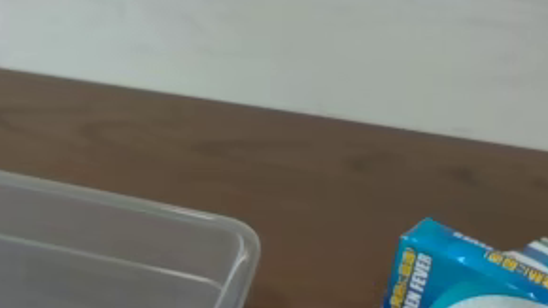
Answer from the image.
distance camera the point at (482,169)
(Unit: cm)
about 54.8 cm

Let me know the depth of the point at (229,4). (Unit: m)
about 0.584 m

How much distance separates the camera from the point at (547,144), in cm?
about 58.7 cm

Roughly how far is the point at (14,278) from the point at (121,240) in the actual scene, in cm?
about 6.9 cm

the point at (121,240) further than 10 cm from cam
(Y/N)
Y

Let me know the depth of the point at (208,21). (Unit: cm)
about 59.7 cm

